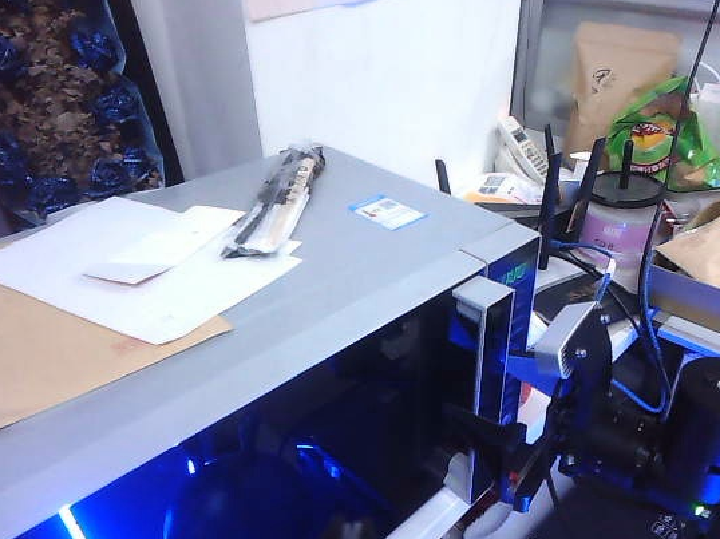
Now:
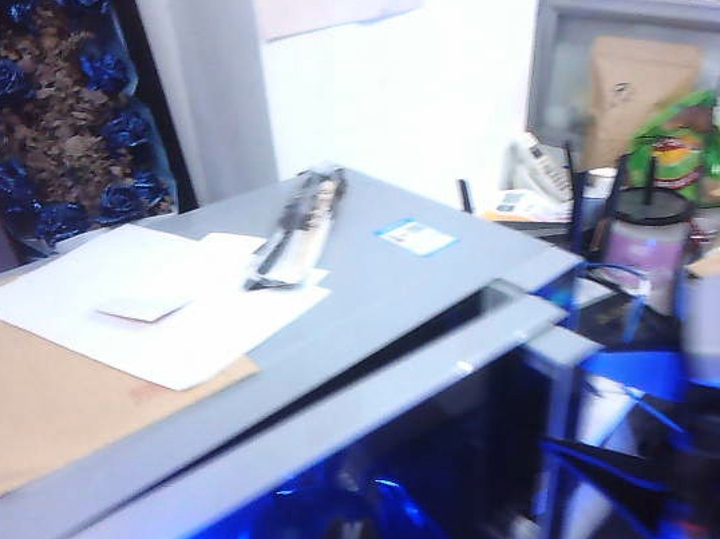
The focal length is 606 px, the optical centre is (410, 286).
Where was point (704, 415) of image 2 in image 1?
moved
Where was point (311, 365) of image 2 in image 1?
[280, 325]
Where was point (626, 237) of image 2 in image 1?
[601, 219]
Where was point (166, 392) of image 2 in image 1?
[145, 346]
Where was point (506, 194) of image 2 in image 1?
[488, 177]
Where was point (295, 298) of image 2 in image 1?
[268, 266]
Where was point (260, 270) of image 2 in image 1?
[237, 240]
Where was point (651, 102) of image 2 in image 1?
[630, 88]
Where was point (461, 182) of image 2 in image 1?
[438, 162]
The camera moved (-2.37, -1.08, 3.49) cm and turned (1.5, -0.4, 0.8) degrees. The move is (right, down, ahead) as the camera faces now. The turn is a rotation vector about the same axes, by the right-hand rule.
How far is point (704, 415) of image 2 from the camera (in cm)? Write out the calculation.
Same point in image 1: it moved, so can't triangulate
Estimated depth ~ 35.1 cm
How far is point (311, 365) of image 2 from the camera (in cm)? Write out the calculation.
Same point in image 1: (280, 325)
Lens distortion: small
Without the rotation = (280, 325) rotated by (-1.5, 0.4, -0.8) degrees = (285, 343)
Parallax in x = 285 - 311 = -26 px
Pixels from centre = 285 - 410 = -125 px
Depth = (focal length * move right - pixels from centre * move ahead) / parallax = (606 * (-2.37) - (-125) * 3.49) / (-26) = (-1436.22 - (-436.25)) / (-26) = -999.97 / (-26) = 38.5 cm
